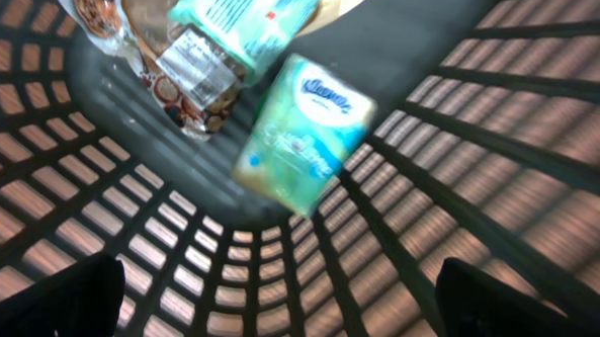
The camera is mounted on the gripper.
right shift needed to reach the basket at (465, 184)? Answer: yes
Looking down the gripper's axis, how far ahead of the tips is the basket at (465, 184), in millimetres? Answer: The fingertips would draw level with the basket at (465, 184) after a forward move of 65 mm.
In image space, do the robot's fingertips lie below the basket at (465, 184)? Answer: Yes.
